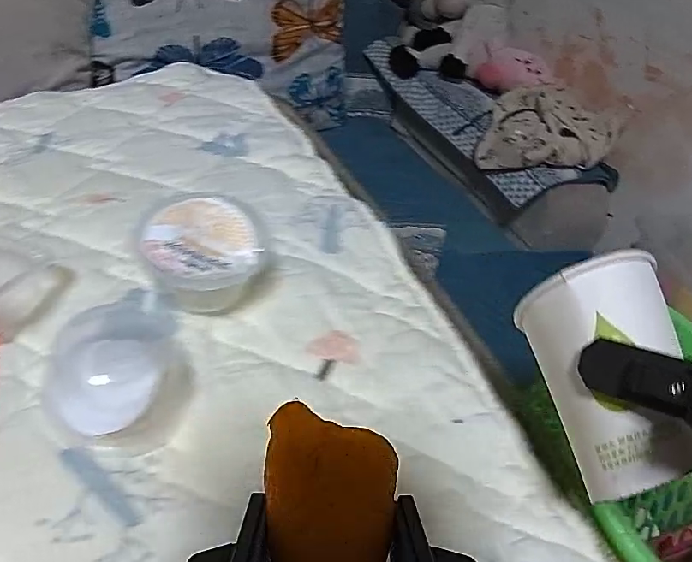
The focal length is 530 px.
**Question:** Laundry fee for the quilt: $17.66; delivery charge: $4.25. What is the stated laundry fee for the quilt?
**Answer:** The laundry fee for the quilt is $17.66.

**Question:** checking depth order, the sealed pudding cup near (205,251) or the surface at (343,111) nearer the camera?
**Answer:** the sealed pudding cup near (205,251)

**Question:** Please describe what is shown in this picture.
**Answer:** A gripper holds a brown object above a pale quilted surface with small plastic containers on it, while a white paper cup appears at the right and soft toys lie in the background.

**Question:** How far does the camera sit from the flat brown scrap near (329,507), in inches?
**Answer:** about 4.0 in

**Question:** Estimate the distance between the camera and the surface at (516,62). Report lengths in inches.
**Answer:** about 42.5 in

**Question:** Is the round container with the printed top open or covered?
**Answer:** Covered

